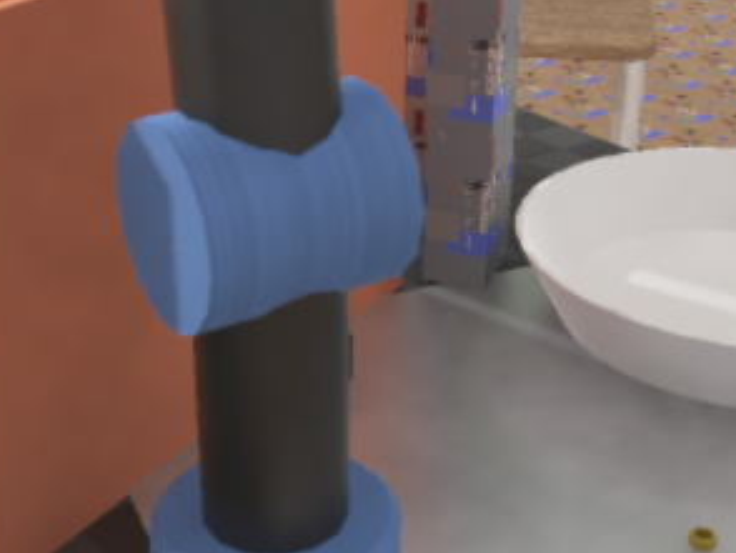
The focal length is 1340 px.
Please tell me the depth of point 128,466 as seen from the camera. Round it. Answer: 22 inches
Please tell me the depth of the box at 471,96 as seen from the camera. Round it. Answer: 27 inches
Please tell me the depth of point 246,356 as seen from the camera. Round it. Answer: 17 inches
